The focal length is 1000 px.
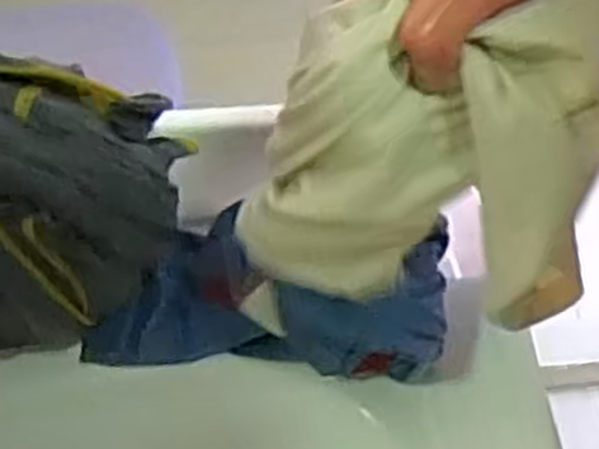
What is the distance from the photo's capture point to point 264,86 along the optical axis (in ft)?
5.390

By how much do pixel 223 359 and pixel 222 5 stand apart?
1329 millimetres

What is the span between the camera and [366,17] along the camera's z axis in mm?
381

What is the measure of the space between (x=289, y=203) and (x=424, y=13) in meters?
0.095

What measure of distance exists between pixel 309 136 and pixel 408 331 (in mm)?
131

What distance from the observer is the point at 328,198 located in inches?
15.82

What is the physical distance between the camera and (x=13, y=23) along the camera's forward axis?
137.8 centimetres

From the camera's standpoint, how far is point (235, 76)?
1.618 metres

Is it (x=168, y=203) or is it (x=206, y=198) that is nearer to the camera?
(x=168, y=203)

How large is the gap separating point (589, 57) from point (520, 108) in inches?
1.22

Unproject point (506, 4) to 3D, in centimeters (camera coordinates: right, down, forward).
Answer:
(7.3, -7.8, 36.7)

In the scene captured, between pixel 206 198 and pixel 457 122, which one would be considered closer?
pixel 457 122

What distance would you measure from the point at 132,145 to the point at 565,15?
235mm

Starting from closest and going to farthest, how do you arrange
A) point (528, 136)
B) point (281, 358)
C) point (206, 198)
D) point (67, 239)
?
point (528, 136), point (67, 239), point (281, 358), point (206, 198)

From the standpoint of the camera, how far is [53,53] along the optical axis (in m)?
1.441

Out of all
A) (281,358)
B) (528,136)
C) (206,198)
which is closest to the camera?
(528,136)

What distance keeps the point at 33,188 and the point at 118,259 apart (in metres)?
0.056

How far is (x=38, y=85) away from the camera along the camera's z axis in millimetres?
510

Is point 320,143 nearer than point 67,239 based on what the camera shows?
Yes

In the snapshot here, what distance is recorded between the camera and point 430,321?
0.482 metres

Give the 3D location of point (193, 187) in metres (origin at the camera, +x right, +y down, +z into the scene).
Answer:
(-0.063, -0.022, 0.594)

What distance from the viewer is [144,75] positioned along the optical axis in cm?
153.5

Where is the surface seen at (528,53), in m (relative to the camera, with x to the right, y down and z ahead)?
(0.082, -0.061, 0.372)
